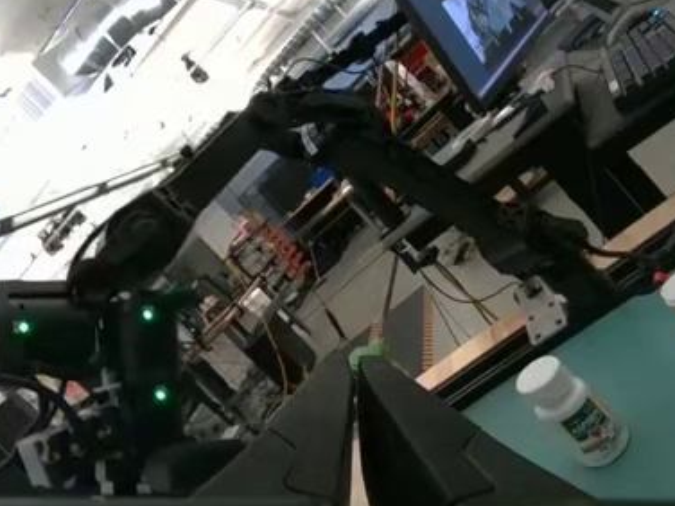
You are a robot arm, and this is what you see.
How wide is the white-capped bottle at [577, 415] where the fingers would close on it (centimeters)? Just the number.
4.0
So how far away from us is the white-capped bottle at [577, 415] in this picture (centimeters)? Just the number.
48.2
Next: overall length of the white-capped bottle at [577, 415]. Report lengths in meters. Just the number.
0.102
